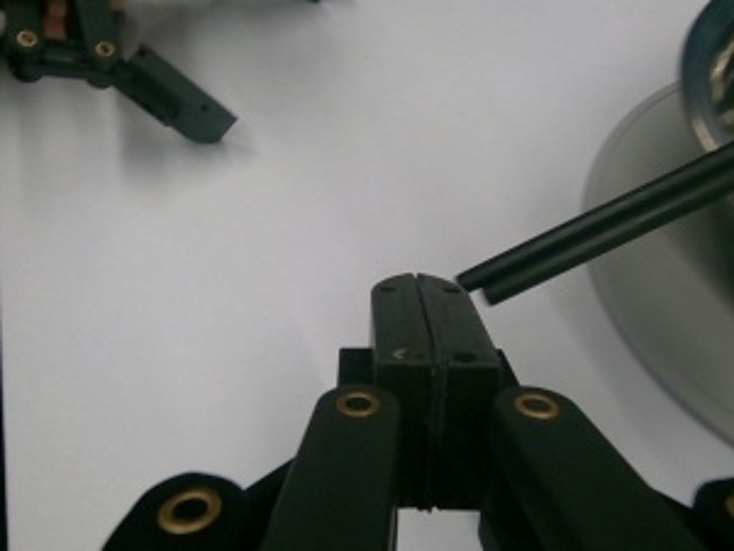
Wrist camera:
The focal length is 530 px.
**Figure out the depth difference between point <213, 471> and the closer chopsticks at <679, 186>
Measure in millimetres.**
55

**How far from point <169, 381> is the chopsticks at <679, 186>? Measure in millimetres.**
144

**depth from camera for point <169, 381>
Measure in millimetres.**
163

**How far into the scene is point <681, 271>, counting from the camera? Measure in millimetres.**
156

**Is point <130, 157> less than 400 millimetres from the camera? Return a boolean.**
true

